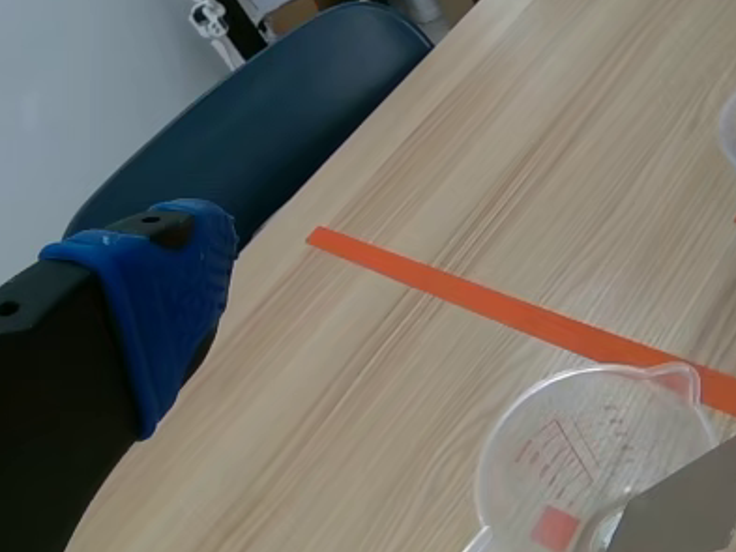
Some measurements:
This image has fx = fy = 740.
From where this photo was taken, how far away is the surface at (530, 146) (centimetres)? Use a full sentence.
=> The scene depth at the surface at (530, 146) is 55.4 centimetres.
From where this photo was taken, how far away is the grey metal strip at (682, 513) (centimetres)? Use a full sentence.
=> The scene depth at the grey metal strip at (682, 513) is 24.2 centimetres.
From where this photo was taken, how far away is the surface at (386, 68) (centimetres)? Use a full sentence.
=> The scene depth at the surface at (386, 68) is 73.3 centimetres.
